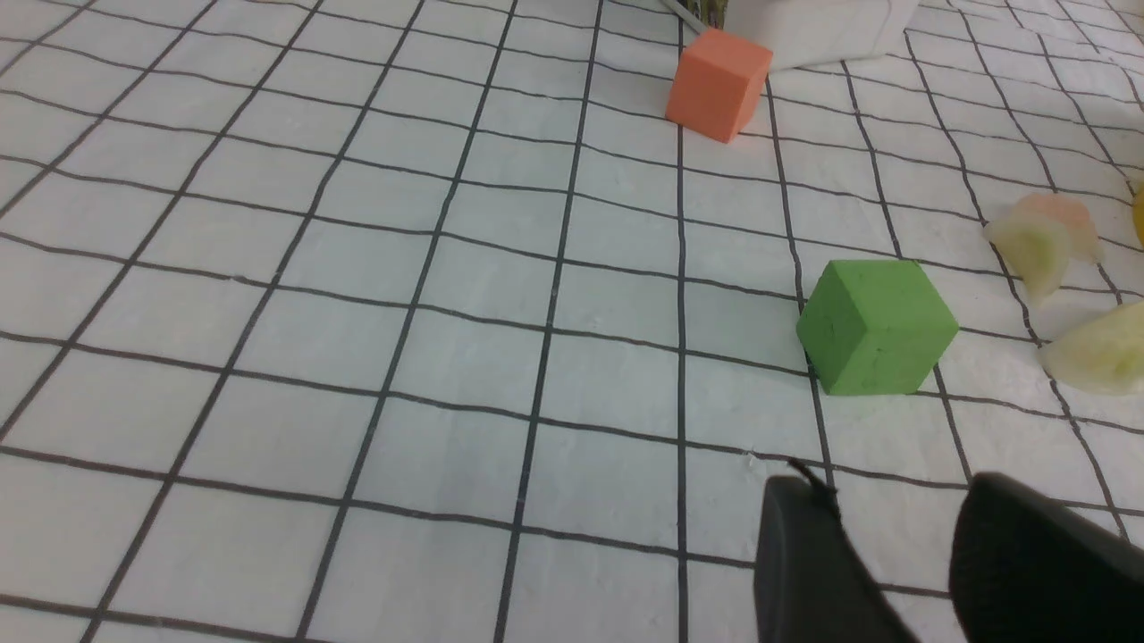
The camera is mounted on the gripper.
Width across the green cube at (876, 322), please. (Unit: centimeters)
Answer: 5.7 centimeters.
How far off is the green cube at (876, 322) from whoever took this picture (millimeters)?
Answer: 268 millimeters.
